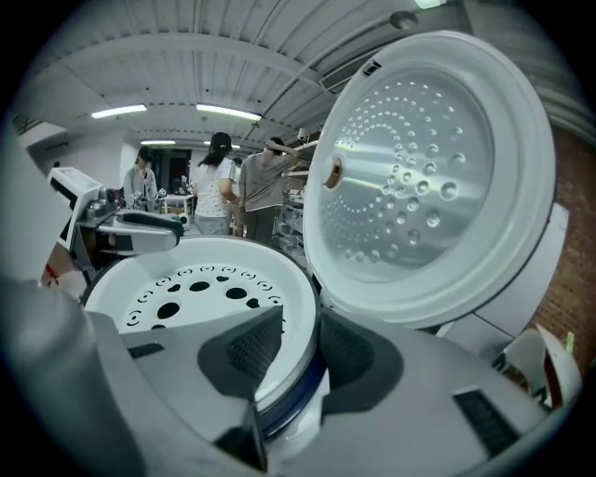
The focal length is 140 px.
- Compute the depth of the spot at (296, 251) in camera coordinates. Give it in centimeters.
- 210.8 centimeters.
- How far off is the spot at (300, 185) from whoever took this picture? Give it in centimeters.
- 293.4 centimeters.
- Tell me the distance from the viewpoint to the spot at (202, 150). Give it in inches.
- 158.9 inches.
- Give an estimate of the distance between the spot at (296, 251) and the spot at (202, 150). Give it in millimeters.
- 5352 millimeters.
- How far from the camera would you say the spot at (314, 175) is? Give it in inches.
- 9.0 inches.
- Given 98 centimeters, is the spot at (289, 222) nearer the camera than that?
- No.
